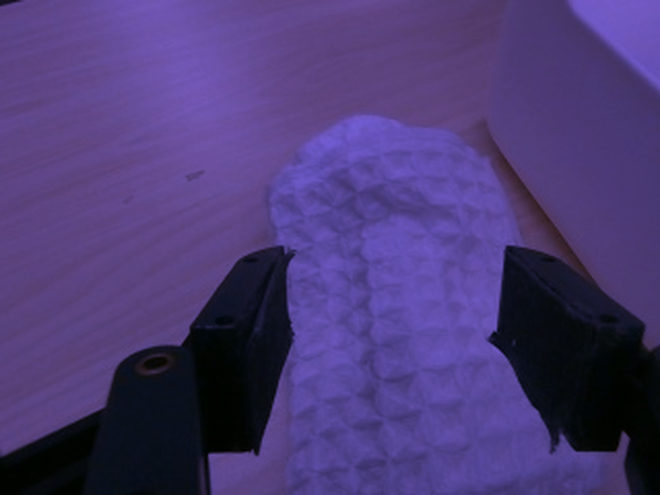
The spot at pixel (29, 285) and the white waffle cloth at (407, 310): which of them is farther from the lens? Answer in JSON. {"answer": "spot at pixel (29, 285)"}
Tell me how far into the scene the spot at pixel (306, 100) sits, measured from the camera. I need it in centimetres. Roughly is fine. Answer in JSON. {"answer_cm": 24}
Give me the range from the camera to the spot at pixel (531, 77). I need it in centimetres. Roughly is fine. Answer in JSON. {"answer_cm": 17}
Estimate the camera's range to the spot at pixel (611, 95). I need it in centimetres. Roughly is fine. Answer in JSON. {"answer_cm": 14}
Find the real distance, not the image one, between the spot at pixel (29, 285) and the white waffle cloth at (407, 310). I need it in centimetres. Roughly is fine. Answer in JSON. {"answer_cm": 16}
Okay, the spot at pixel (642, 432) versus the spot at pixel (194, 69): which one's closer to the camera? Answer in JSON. {"answer": "spot at pixel (642, 432)"}
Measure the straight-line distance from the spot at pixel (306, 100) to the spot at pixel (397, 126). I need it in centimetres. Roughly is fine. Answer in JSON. {"answer_cm": 8}
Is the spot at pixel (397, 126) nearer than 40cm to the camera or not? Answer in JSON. {"answer": true}
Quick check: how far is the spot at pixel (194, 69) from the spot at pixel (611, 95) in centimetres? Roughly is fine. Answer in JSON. {"answer_cm": 22}
